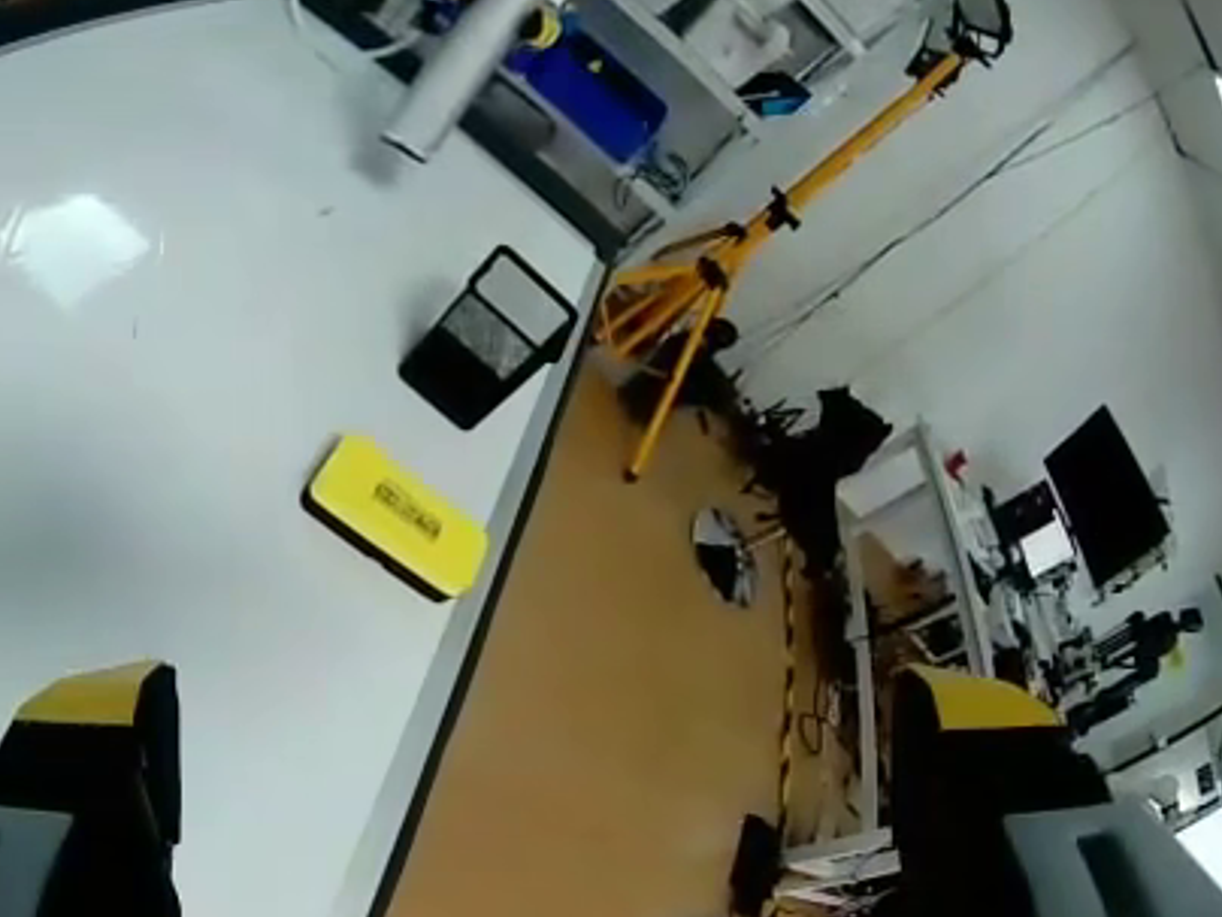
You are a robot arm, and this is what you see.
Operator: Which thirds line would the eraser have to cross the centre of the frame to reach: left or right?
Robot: right
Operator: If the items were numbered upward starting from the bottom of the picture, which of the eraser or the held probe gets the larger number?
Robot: the held probe
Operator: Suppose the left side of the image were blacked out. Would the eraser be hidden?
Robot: yes
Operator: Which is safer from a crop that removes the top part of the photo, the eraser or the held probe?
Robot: the eraser
